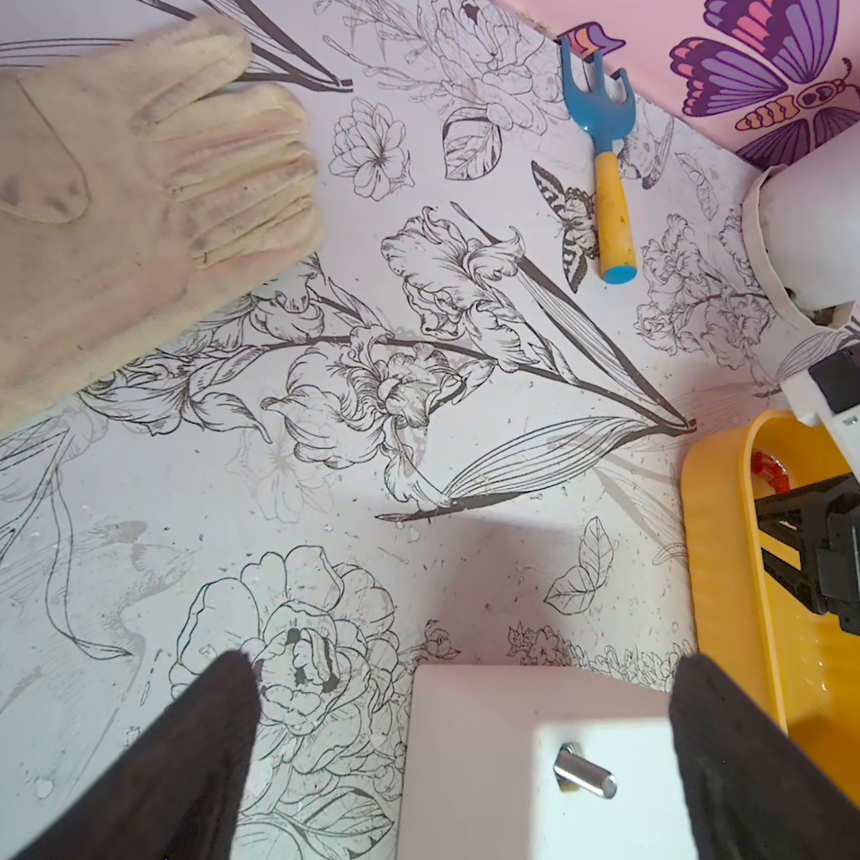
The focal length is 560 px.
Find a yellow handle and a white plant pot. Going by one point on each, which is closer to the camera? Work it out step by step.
Yellow handle: pixel (620, 265), depth ≈ 40.7 cm
White plant pot: pixel (847, 226), depth ≈ 46.8 cm
Comparison: 40.7 < 46.8
Closer to the camera: yellow handle
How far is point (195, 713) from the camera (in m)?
0.08
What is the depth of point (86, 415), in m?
0.24
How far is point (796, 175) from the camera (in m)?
0.52
